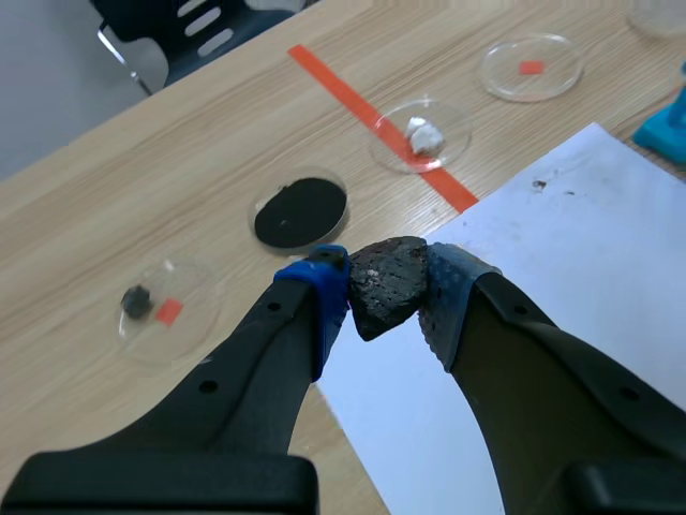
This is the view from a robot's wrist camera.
Moving the white paper at (592, 241) over to the dark mineral chunk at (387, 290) requires a horizontal shift in the frame to the left.
With respect to the petri dish at (534, 67), the dark mineral chunk is positioned to the left in the frame.
the white paper at (592, 241) is the destination; in depth from the camera, the dark mineral chunk goes farther
the depth move for the dark mineral chunk to reach the petri dish at (534, 67), relative to the camera, is farther
